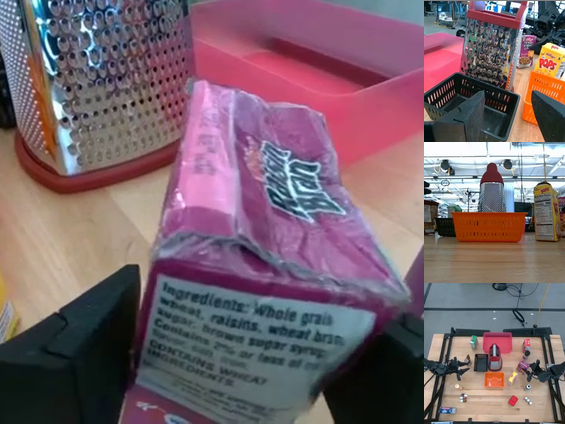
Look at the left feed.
Operator: Gripper needs to face the pink carton located at <271, 255>. What's the shift across and up/down? Round it. Tell me briefly.
Robot: Move 0.01 m to the right and 0.03 m up.
